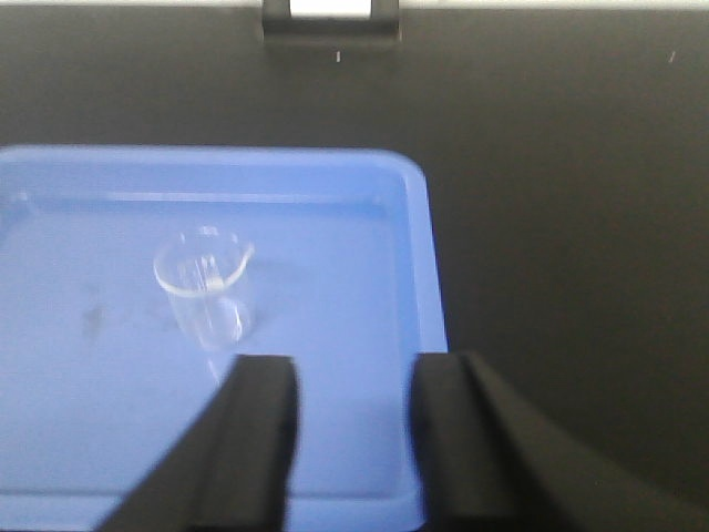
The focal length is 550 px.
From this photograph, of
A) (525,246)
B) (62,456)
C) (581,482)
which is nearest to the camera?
(581,482)

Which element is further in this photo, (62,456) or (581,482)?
(62,456)

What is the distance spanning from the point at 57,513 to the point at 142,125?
13.35 inches

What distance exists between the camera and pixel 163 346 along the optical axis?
1.100 feet

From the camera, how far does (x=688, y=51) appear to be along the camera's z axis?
595 millimetres

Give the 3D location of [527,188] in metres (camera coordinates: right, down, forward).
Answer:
(0.138, -0.047, 0.440)

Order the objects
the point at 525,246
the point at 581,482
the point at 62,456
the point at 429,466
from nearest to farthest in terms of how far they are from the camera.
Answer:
the point at 581,482 → the point at 429,466 → the point at 62,456 → the point at 525,246

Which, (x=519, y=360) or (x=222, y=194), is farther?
(x=222, y=194)

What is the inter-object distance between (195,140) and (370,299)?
0.23m

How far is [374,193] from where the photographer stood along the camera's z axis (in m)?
0.42

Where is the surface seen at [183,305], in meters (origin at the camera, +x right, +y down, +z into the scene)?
(-0.094, 0.031, 0.302)

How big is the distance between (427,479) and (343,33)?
583 millimetres

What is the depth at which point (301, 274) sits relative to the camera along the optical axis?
37.6 centimetres

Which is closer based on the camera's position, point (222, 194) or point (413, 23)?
point (222, 194)

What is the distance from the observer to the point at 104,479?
280 mm

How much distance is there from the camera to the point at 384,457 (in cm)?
29.2

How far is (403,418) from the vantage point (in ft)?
1.01

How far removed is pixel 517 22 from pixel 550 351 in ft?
1.47

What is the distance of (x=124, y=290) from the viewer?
36.3 cm

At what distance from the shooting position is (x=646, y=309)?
359mm

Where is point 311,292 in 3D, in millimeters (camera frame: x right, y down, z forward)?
(-28, 29, 366)

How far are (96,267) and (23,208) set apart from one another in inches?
3.63

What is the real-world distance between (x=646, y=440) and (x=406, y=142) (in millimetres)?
290
